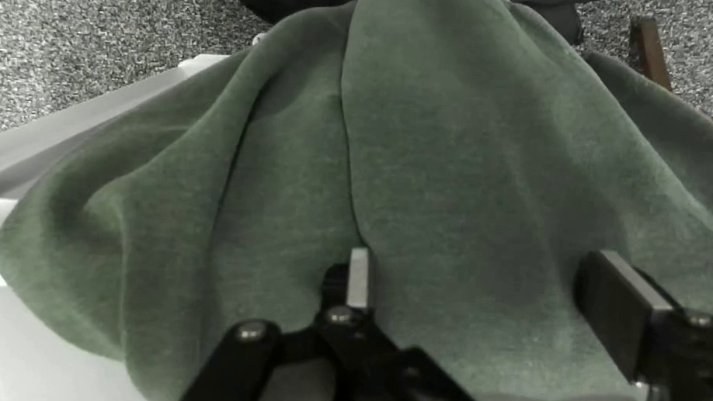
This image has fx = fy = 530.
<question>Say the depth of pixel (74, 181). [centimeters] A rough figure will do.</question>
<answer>Somewhere near 19 cm.</answer>
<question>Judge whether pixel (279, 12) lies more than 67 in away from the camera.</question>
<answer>no</answer>
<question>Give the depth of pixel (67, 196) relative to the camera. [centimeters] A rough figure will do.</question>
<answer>I'd estimate 18 cm.</answer>
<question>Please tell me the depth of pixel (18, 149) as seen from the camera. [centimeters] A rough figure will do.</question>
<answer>28 cm or so.</answer>
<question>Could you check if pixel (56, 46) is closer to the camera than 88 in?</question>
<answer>yes</answer>
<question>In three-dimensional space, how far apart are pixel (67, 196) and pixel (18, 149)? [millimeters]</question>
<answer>About 132 mm, straight-line.</answer>
